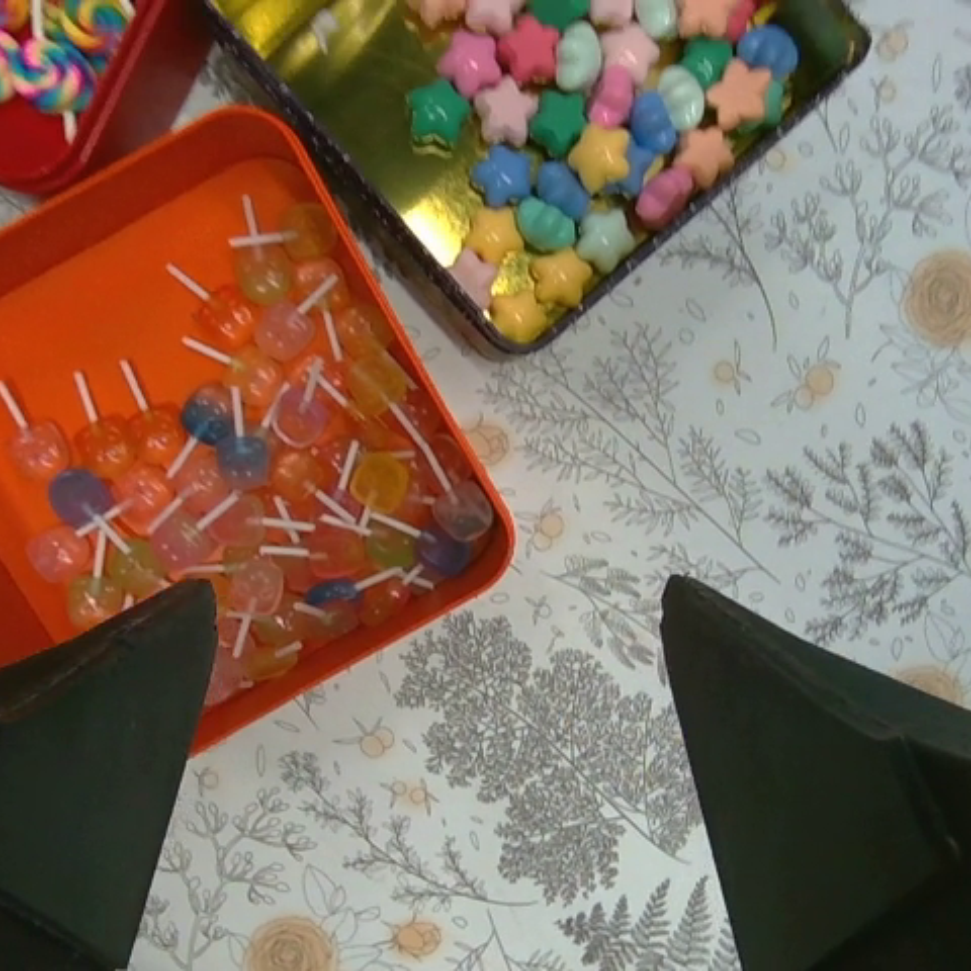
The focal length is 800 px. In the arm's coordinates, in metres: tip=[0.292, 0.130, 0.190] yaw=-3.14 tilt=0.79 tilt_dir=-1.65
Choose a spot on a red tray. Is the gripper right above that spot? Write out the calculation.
Red tray: at (15, 146)
Where the gripper would land: (408, 507)
Gap right in the image ≈ -0.150 m
Gap up in the image ≈ 0.139 m
Image right, in the arm's axes = (cos(yaw), sin(yaw)) = (cos(-3.14), sin(-3.14)) = (-1.000, -0.002)
Image up, in the arm's axes = (-sin(yaw), cos(yaw)) = (0.002, -1.000)
Move = gap right · image right + gap up · image up = -0.150 · (-1.000, -0.002) + 0.139 · (0.002, -1.000) = (0.150, -0.139) m
Goal = tip + move = (0.292, 0.130) + (0.150, -0.139) = (0.442, -0.009) m
Distance to move = √(0.150² + (-0.139)²) = 0.205 m
Lined up (within 0.02 m)? 0.205 ≥ 0.02, so no
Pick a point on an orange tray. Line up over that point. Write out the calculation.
Orange tray: at (65, 292)
Where the gripper would land: (408, 507)
Gap right in the image ≈ -0.134 m
Gap up in the image ≈ 0.085 m
Image right, in the arm's axes = (cos(yaw), sin(yaw)) = (cos(-3.14), sin(-3.14)) = (-1.000, -0.002)
Image up, in the arm's axes = (-sin(yaw), cos(yaw)) = (0.002, -1.000)
Move = gap right · image right + gap up · image up = -0.134 · (-1.000, -0.002) + 0.085 · (0.002, -1.000) = (0.134, -0.085) m
Goal = tip + move = (0.292, 0.130) + (0.134, -0.085) = (0.426, 0.045) m
Distance to move = √(0.134² + (-0.085)²) = 0.159 m
Already lined up (within 0.02 m)? 0.159 ≥ 0.02, so no
